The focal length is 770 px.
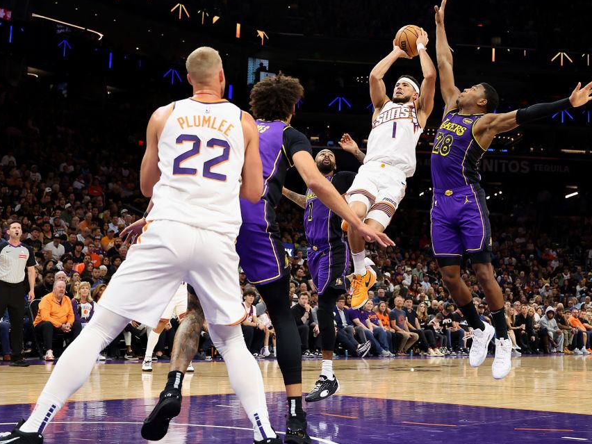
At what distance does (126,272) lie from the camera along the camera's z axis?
3.38 m

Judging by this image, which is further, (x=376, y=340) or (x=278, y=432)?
(x=376, y=340)

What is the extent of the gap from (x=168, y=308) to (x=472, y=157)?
5968 mm

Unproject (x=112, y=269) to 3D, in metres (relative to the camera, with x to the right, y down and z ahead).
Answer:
(-3.31, 0.85, 13.84)

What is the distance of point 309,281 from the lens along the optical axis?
16.8m

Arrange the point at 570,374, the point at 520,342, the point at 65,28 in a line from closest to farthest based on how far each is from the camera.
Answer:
the point at 570,374, the point at 520,342, the point at 65,28

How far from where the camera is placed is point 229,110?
365cm

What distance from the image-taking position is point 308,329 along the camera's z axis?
48.6 ft

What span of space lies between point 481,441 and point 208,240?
6.82 ft

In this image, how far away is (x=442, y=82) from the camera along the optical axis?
686 centimetres

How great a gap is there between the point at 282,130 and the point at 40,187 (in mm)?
15056

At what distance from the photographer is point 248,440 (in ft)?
14.2

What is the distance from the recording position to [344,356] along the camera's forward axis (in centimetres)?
1574

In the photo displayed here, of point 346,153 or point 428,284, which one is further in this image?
point 346,153

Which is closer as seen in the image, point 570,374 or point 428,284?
point 570,374

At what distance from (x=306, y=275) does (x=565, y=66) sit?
64.5 ft

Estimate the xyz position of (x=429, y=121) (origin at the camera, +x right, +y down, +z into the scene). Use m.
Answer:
(5.86, -4.42, 33.79)

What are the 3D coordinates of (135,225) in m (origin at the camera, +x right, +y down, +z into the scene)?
(-0.82, 0.02, 3.92)

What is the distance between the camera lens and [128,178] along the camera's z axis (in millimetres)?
23129

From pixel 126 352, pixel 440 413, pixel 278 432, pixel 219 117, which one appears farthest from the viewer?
pixel 126 352

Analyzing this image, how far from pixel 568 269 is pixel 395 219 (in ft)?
21.6

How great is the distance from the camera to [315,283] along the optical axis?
7166mm

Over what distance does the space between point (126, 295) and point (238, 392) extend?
2.31 feet
